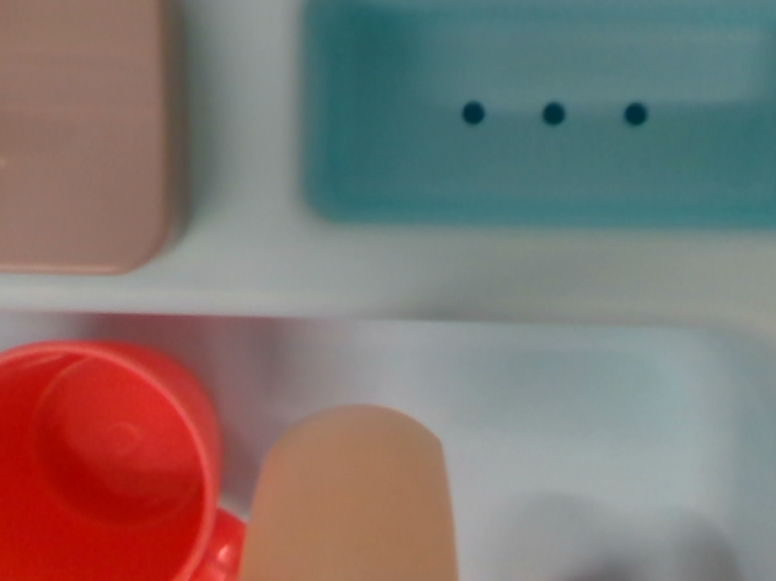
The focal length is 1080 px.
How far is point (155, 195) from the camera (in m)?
0.167
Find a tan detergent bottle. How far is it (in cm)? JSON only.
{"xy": [353, 541], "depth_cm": 13.7}
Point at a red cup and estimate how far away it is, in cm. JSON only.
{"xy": [69, 488], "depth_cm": 24.7}
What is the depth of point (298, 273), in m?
0.182
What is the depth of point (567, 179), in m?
0.219
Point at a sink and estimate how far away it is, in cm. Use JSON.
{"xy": [769, 443], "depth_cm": 21.5}
